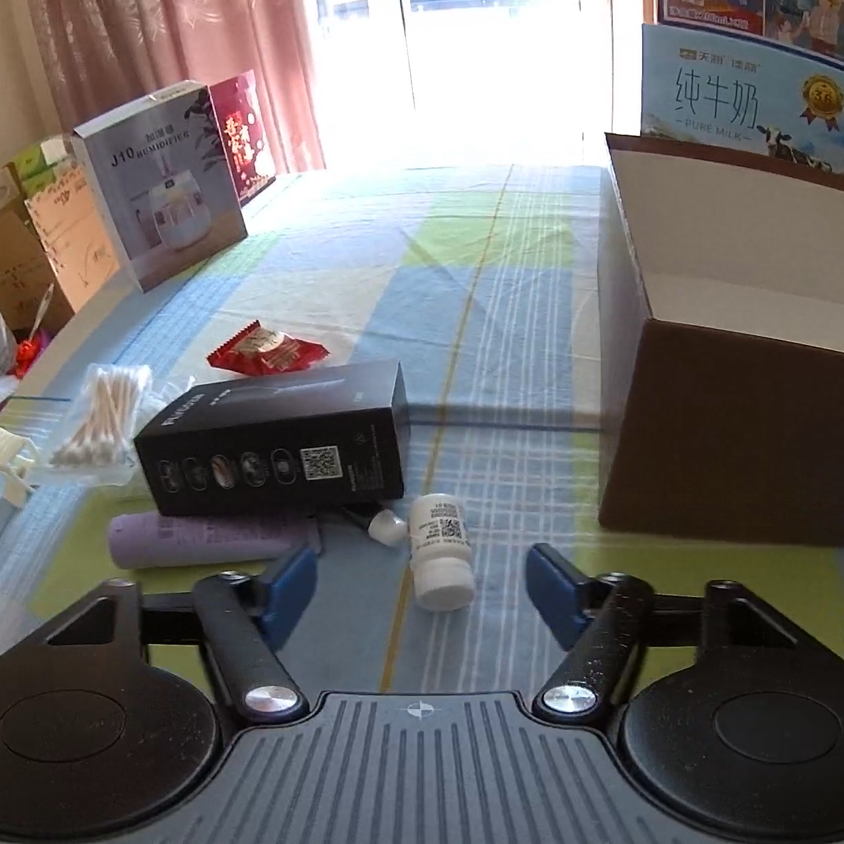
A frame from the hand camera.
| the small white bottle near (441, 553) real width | 2.5 cm |
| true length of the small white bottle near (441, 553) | 5.3 cm |
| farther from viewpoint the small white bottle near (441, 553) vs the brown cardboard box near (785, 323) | the brown cardboard box |
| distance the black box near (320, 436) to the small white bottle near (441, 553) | 7.2 cm |
